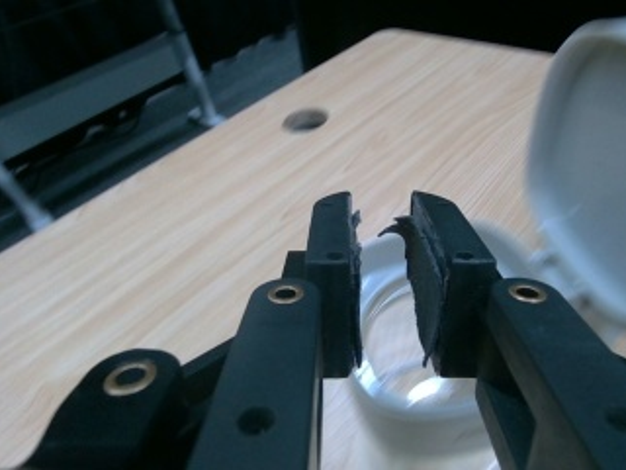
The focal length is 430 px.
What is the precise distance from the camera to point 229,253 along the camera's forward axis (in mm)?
339

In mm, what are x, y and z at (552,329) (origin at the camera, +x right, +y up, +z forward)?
(37, -15, 62)

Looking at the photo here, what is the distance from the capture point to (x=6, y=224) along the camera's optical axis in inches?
62.69

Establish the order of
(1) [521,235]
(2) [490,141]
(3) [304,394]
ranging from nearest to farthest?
(3) [304,394] < (1) [521,235] < (2) [490,141]

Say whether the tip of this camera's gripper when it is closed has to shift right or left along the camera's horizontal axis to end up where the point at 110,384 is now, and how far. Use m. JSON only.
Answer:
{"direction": "left", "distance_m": 0.047}

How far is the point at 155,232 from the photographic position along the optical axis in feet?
1.23

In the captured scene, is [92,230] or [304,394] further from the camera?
[92,230]

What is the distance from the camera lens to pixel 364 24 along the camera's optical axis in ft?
3.77

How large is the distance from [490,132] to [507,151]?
0.04m

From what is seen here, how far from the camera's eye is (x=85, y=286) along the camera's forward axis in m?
0.34

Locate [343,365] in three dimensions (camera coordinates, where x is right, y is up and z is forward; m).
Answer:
(0.006, -0.026, 0.086)

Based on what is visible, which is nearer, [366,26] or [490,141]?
[490,141]

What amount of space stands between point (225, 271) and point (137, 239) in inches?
3.82

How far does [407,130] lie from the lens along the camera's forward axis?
1.366 ft

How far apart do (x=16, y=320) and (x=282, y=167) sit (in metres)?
0.24

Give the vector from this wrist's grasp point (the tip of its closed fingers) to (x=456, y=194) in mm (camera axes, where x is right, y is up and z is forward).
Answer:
(98, 35, 227)

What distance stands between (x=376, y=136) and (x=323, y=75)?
165 mm

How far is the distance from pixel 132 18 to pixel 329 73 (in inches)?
58.91

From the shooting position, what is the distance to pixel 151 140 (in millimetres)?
1824

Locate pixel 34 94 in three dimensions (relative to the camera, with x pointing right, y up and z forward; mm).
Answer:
(-884, 446, 1429)

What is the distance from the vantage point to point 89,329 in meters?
0.31

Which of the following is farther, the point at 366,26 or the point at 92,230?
the point at 366,26

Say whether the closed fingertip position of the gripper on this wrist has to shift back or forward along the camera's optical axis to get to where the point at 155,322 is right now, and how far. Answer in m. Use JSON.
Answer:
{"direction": "forward", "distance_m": 0.194}

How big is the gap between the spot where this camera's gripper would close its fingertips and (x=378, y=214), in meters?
0.23

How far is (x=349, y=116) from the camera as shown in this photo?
0.45 metres

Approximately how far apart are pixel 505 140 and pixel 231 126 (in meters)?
0.29

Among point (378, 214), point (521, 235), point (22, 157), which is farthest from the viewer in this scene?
point (22, 157)
